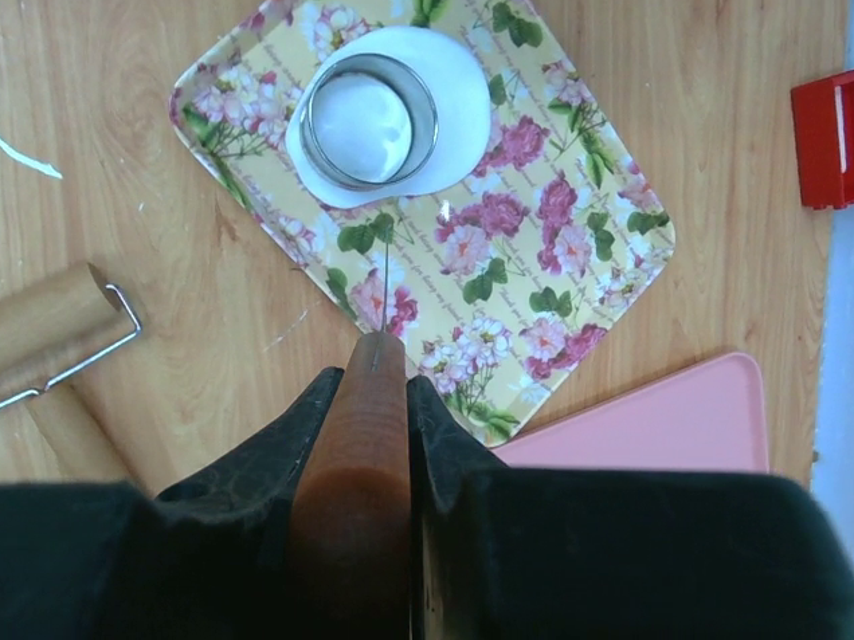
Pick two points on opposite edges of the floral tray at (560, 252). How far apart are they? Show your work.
Actual size ~ 21.8 cm
Opposite edges: (316, 284), (562, 50)
Apparent size = sqrt((562 - 316)**2 + (284 - 50)**2) = 340 px
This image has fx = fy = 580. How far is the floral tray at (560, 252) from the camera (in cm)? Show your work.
Depth = focal length * actual size / apparent size = 580 * 21.8 / 340 = 37.2 cm
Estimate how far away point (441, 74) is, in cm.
33.8
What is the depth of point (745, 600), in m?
0.033
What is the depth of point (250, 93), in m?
0.315
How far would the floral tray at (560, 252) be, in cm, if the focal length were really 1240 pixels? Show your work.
Depth = focal length * actual size / apparent size = 1240 * 21.8 / 340 = 79.5 cm
